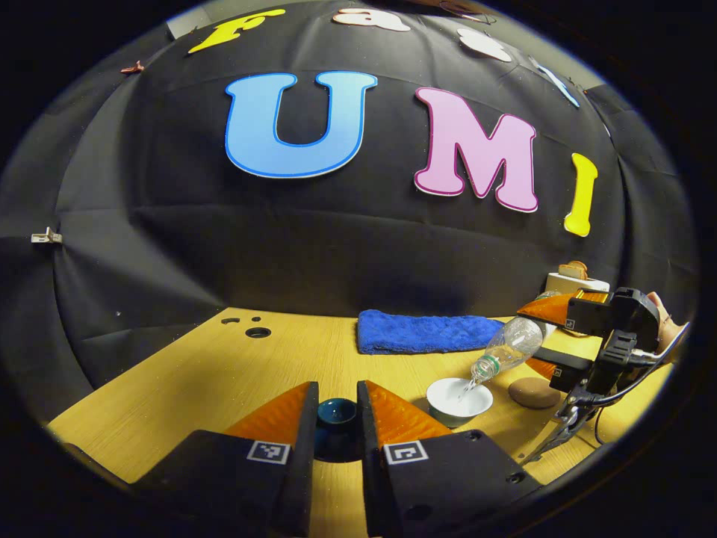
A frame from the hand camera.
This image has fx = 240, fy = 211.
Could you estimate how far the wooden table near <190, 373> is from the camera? 249 mm
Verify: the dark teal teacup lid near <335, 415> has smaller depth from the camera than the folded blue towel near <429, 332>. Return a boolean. True
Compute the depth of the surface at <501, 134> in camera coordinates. 396 mm
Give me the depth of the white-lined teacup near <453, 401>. 214 mm
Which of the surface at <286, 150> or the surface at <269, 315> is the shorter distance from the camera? The surface at <286, 150>
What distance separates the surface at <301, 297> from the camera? 539 mm
